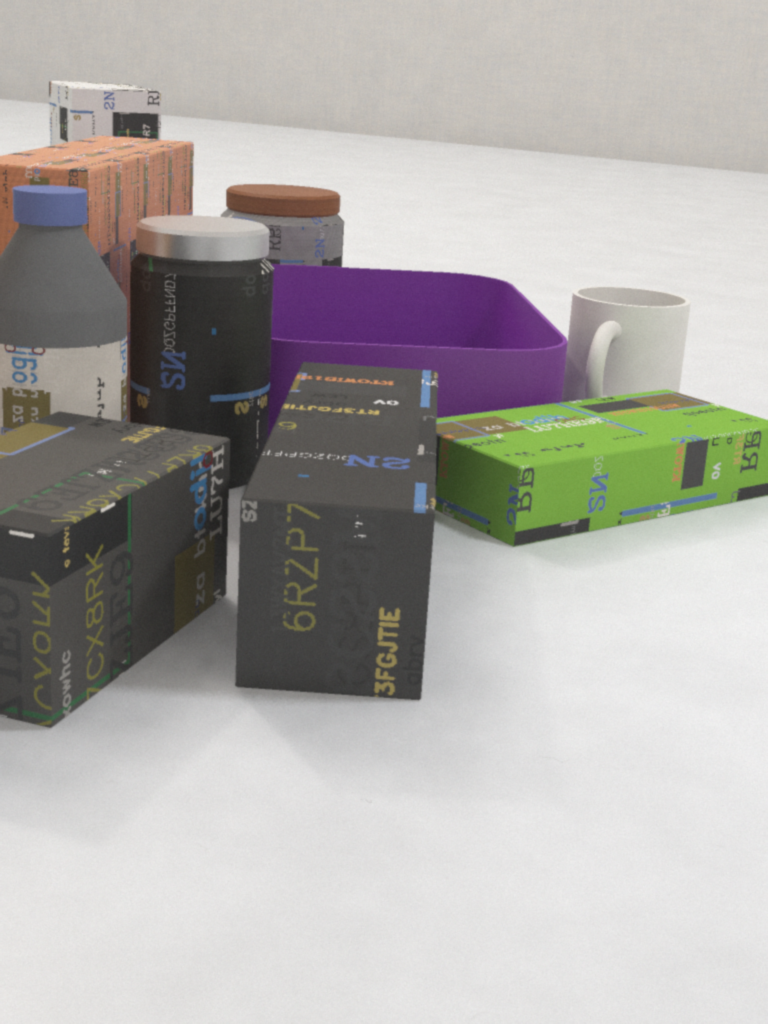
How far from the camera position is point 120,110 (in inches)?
37.92

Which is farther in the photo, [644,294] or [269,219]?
[269,219]

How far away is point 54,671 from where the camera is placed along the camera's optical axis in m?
0.45

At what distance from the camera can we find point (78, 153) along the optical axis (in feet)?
2.35

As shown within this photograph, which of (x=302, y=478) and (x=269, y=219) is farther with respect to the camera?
(x=269, y=219)

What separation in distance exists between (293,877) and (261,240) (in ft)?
1.22

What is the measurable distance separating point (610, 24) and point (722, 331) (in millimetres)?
2107

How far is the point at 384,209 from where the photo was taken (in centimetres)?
191.7

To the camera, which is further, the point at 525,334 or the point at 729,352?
the point at 729,352

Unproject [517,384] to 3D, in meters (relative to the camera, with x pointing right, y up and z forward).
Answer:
(0.071, 0.068, 0.750)

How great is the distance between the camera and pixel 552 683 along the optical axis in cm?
50.5

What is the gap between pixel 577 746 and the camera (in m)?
0.46

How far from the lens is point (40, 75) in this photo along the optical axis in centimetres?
390.2

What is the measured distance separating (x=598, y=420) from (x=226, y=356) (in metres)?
0.19

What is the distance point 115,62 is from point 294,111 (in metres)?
0.58

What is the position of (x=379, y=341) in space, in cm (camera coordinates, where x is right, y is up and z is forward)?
(-0.3, 12.1, 99.9)

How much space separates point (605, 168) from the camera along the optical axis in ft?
9.40
